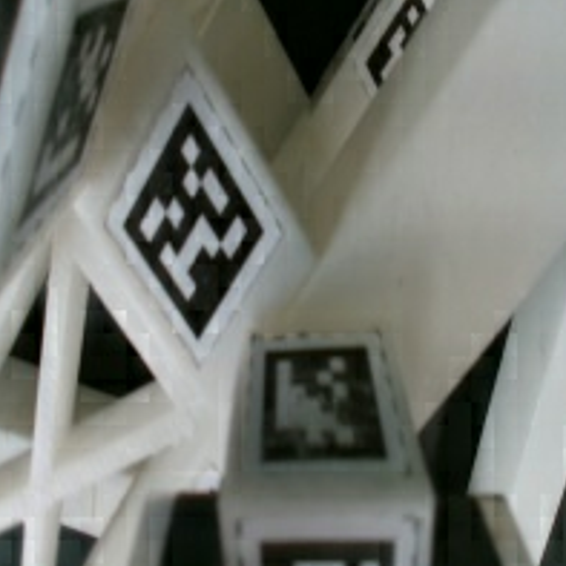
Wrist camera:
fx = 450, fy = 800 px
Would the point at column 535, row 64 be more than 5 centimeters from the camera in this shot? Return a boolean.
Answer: true
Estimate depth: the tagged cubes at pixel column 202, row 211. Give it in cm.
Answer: 9 centimeters
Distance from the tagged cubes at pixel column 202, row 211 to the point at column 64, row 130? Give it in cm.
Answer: 3 centimeters
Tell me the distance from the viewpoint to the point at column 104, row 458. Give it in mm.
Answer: 111 millimeters
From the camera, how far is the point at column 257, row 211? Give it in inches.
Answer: 3 inches
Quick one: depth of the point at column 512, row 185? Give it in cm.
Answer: 8 centimeters
